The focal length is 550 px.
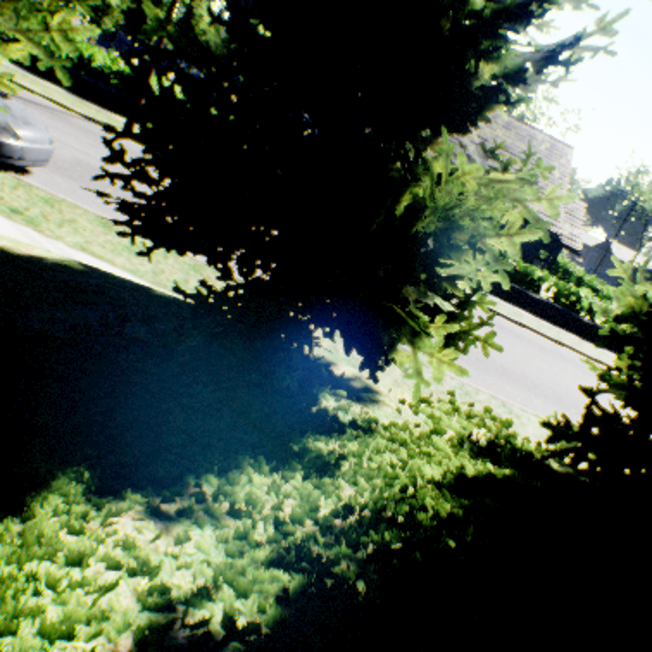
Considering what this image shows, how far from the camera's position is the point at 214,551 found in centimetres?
298

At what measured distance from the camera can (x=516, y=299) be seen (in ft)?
72.9

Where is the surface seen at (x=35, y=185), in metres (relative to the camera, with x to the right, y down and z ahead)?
(-5.10, -2.54, 10.64)

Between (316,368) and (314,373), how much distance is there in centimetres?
7

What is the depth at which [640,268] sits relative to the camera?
594cm

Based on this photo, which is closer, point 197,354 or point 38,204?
point 197,354

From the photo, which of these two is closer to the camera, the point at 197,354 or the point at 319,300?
the point at 197,354

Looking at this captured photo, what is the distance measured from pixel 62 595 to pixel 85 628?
0.16 metres

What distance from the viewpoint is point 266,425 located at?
426cm

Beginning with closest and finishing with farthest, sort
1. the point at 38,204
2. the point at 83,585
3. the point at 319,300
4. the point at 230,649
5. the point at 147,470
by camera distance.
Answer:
the point at 230,649 → the point at 83,585 → the point at 147,470 → the point at 319,300 → the point at 38,204

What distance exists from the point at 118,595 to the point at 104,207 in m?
10.2

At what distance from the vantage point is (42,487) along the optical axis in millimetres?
2944

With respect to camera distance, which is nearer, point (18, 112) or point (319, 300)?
point (319, 300)

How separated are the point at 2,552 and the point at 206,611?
33.8 inches

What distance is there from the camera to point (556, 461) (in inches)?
233

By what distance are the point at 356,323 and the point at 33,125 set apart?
9019mm

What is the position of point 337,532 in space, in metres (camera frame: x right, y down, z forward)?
(0.09, 1.25, 3.45)

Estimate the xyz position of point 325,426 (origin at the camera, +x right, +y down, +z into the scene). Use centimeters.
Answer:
(2, 82, 458)

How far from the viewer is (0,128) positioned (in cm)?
1022

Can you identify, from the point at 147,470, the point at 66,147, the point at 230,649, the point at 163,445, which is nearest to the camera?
the point at 230,649

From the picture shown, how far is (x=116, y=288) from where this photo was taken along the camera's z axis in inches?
225

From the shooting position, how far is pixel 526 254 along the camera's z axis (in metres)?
24.6

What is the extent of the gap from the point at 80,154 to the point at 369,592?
1469 centimetres
